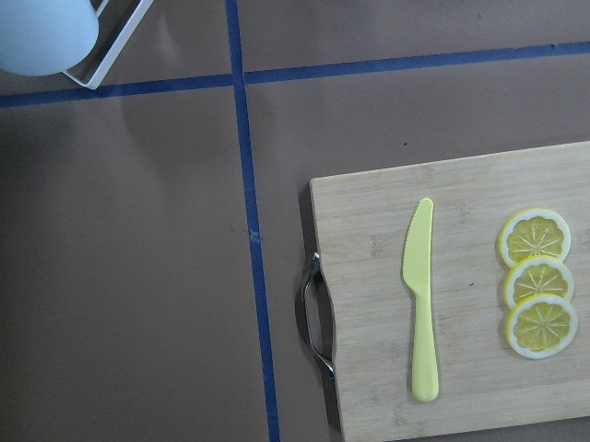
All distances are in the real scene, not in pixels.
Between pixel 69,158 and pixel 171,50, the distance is 0.127 m.
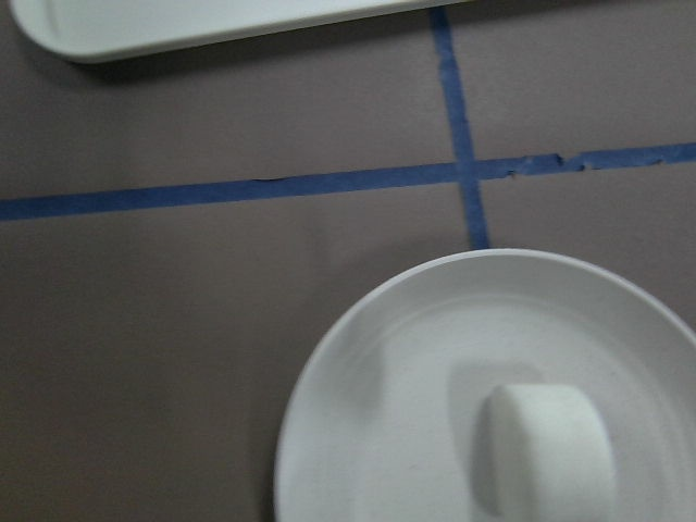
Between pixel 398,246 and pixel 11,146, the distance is 0.193 m.
